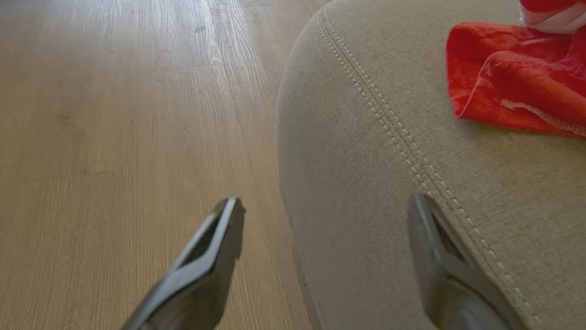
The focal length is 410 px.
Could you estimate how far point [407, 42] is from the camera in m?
0.28
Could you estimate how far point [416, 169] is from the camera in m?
0.22
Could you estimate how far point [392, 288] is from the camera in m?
0.23
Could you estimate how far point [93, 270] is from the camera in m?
0.55
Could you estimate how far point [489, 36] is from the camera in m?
0.25
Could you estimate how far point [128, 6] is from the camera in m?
1.09
